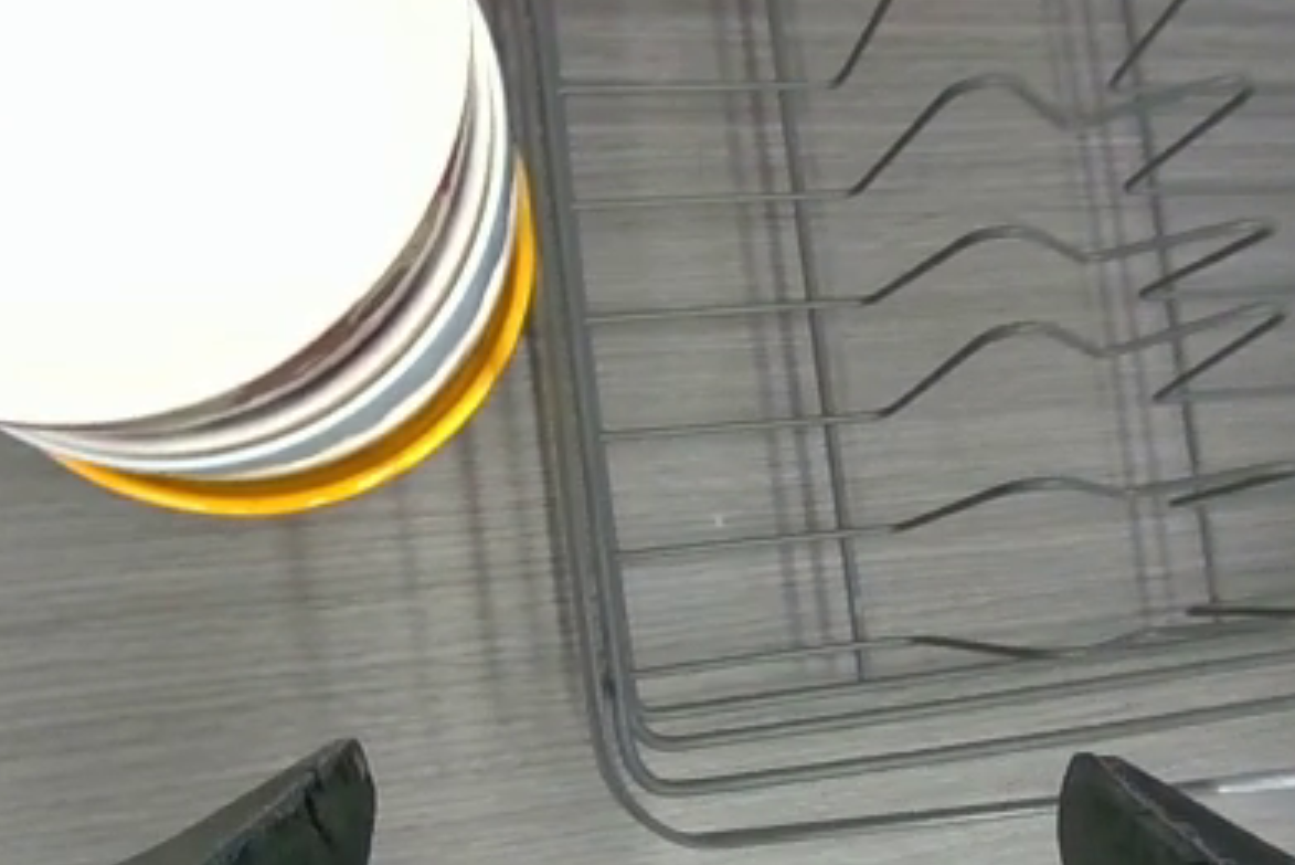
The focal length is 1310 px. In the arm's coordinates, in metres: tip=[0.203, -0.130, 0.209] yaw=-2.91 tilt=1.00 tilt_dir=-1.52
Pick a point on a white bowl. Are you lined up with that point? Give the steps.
White bowl: pixel (67, 137)
Spot straight below the gripper: (539, 770)
Offset right in the image: about -0.084 m
Offset up in the image: about 0.091 m
Image right, in the arm's axes = (cos(yaw), sin(yaw)) = (cos(-2.91), sin(-2.91)) = (-0.973, -0.230)
Image up, in the arm's axes = (-sin(yaw), cos(yaw)) = (0.230, -0.973)
Move = offset right * image right + offset up * image up = -0.084 * (-0.973, -0.230) + 0.091 * (0.230, -0.973) = (0.103, -0.069) m
Goal = tip + move = (0.203, -0.130) + (0.103, -0.069) = (0.306, -0.199) m
Distance to move = sqrt(0.103^2 + (-0.069)^2) = 0.124 m
Lined up (within 0.02 m)? 0.124 >= 0.02, so no
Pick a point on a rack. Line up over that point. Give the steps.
Rack: pixel (1213, 319)
Spot straight below the gripper: (539, 770)
Offset right in the image: about 0.202 m
Offset up in the image: about 0.135 m
Image right, in the arm's axes = (cos(yaw), sin(yaw)) = (cos(-2.91), sin(-2.91)) = (-0.973, -0.230)
Image up, in the arm's axes = (-sin(yaw), cos(yaw)) = (0.230, -0.973)
Move = offset right * image right + offset up * image up = 0.202 * (-0.973, -0.230) + 0.135 * (0.230, -0.973) = (-0.165, -0.178) m
Goal = tip + move = (0.203, -0.130) + (-0.165, -0.178) = (0.038, -0.308) m
Distance to move = sqrt((-0.165)^2 + (-0.178)^2) = 0.243 m
Lined up to begin with (within 0.02 m)? 0.243 >= 0.02, so no
